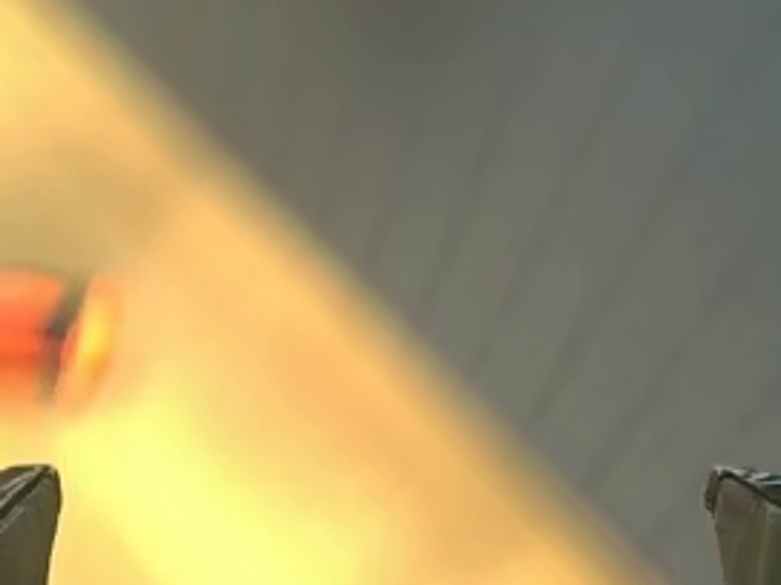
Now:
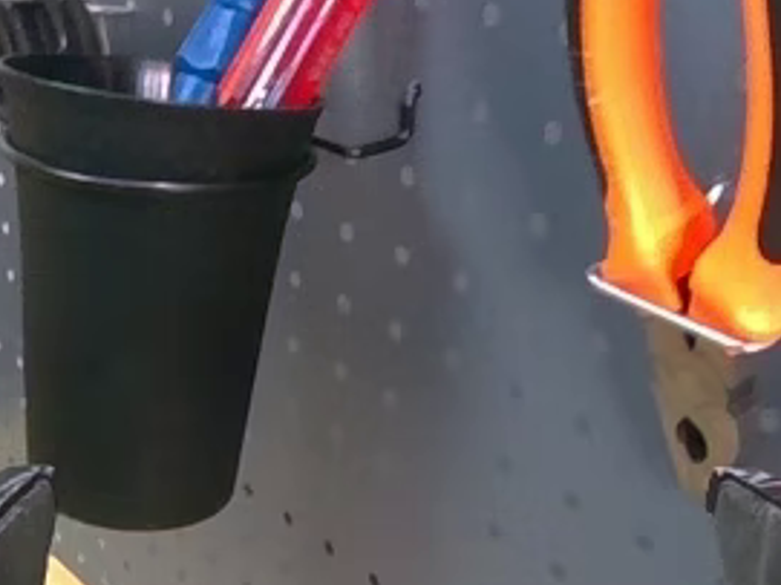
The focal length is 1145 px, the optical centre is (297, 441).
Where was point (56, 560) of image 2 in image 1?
out of view
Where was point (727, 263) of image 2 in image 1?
out of view
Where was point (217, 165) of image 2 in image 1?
out of view
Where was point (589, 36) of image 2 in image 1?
out of view
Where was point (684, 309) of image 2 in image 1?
out of view
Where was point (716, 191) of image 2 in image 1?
out of view
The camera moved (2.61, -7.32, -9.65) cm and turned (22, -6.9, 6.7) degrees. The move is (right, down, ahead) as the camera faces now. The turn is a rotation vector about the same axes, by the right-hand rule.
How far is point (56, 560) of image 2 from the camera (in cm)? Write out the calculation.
Same point in image 1: out of view, so can't triangulate
Depth by eye ≈ 63.5 cm
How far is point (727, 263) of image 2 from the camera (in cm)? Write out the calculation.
Same point in image 1: out of view, so can't triangulate
Depth by eye ≈ 22.1 cm
